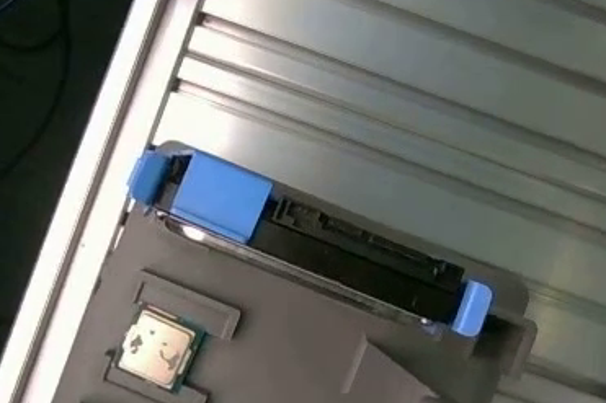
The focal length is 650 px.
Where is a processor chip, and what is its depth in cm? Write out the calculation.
Position in the image: (157, 354)
Edges: (126, 333), (188, 362)
Size in pixels = sqrt((188 - 126)**2 + (362 - 333)**2) = 68 px
Real size ~ 3.5 cm
Distance from the camera = focal length * real size / size in pixels = 650 * 3.5 / 68 = 33.5 cm
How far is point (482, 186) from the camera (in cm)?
35.7
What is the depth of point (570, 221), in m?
0.356
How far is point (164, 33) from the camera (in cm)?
36.6
